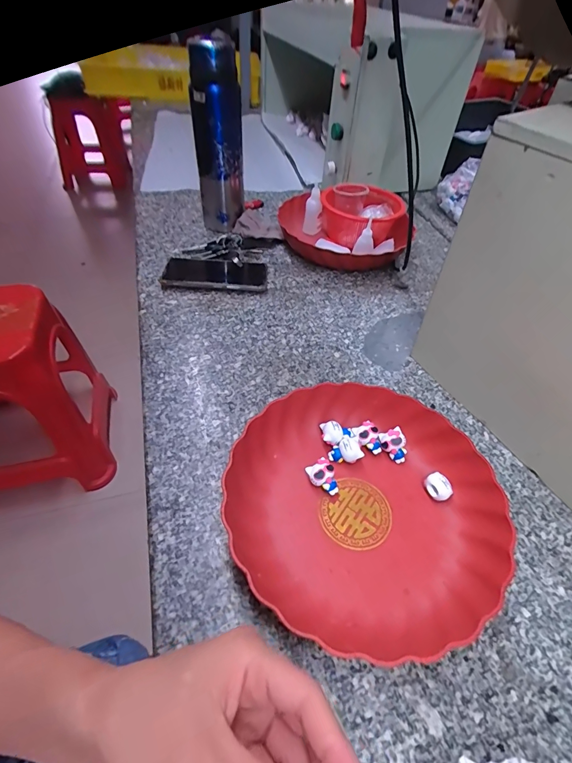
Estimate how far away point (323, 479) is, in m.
0.368
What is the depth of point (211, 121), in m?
0.617
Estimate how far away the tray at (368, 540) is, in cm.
35.8
